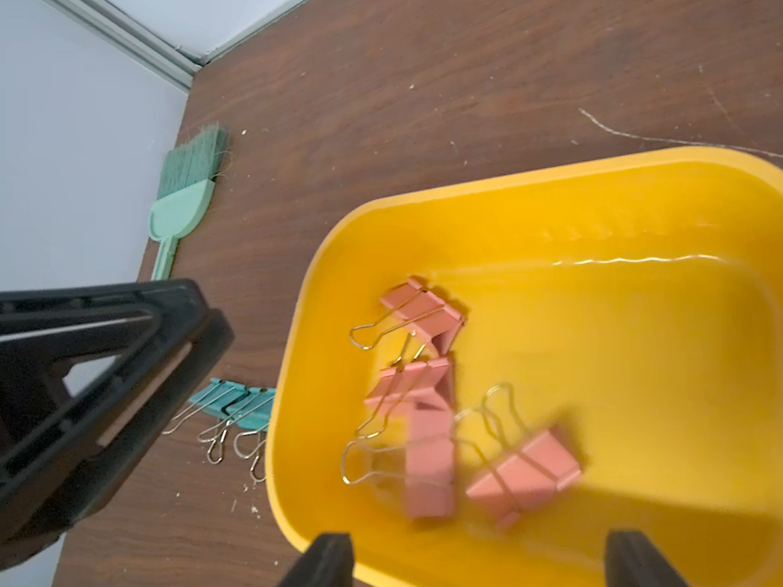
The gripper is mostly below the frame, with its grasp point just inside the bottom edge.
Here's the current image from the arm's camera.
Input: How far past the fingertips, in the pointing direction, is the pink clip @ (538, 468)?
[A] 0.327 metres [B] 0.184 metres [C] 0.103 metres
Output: [C]
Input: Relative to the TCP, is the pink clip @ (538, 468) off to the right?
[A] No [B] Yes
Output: [B]
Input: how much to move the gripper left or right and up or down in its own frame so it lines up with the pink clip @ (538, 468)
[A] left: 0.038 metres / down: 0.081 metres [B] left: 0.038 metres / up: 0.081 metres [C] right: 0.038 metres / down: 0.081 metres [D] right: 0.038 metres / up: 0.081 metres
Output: [C]
